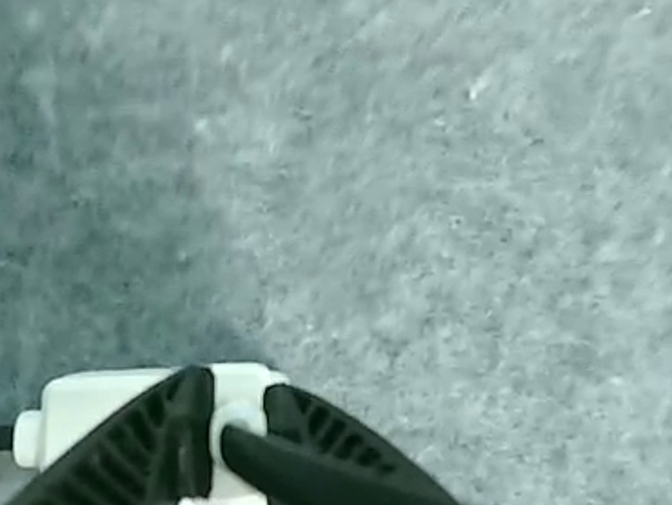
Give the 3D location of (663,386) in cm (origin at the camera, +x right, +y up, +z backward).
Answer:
(7.1, -2.9, -18.2)

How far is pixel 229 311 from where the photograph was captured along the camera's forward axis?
18.1 cm

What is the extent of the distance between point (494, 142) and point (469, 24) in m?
0.028

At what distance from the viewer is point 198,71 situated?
184mm

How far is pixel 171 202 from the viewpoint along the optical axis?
182 millimetres

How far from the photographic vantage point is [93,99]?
0.183m

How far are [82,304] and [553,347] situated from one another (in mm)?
104

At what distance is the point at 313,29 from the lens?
186 mm

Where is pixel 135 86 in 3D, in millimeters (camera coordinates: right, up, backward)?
(-45, 38, -184)

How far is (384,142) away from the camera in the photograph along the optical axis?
184 millimetres

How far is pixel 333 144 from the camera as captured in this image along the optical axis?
18.4 cm

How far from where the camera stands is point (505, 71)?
7.34 inches

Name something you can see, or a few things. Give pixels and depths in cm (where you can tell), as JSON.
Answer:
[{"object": "loose plug", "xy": [91, 415]}, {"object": "grey carpet", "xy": [471, 84], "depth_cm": 18.6}]

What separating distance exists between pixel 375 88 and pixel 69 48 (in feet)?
0.229

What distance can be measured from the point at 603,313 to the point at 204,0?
0.113 meters
